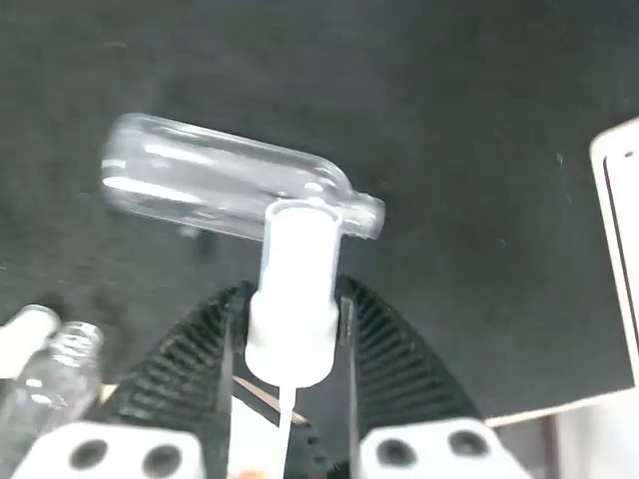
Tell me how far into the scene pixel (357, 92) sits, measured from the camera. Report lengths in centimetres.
20.0 centimetres from the camera.

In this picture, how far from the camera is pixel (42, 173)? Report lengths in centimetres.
Depth: 21.8 centimetres.

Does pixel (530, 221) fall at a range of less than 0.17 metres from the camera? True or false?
false

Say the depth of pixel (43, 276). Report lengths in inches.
About 9.5 inches from the camera.

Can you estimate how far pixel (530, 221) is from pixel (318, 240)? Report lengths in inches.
It comes to 5.9 inches.

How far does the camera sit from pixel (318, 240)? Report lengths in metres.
Around 0.117 metres.

